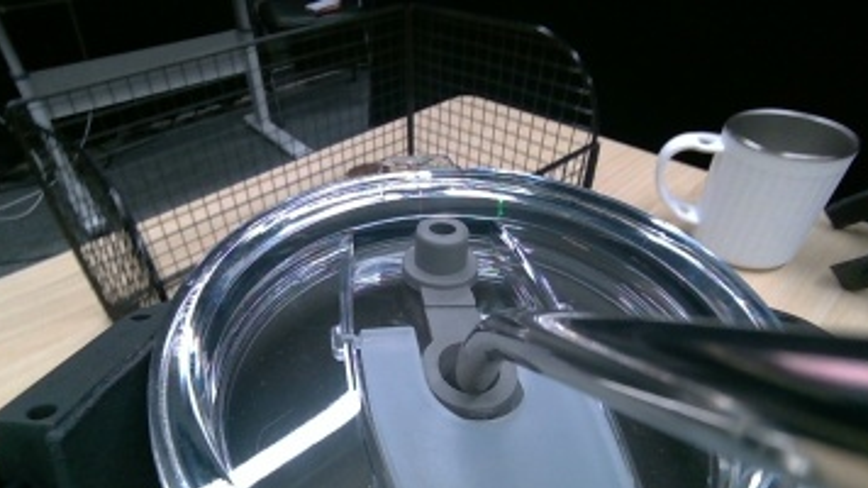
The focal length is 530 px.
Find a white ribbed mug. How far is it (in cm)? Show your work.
Location: (749, 213)
Edges: (687, 134), (818, 214)
Apparent size = √((818 − 687)² + (214 − 134)²) = 153 px
Physical size ≈ 11.0 cm
Distance = focal length × physical size ÷ apparent size = 530 × 11.0 ÷ 153 = 38.1 cm
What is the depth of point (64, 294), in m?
0.424
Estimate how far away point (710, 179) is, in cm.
41.4
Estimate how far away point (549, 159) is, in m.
0.588
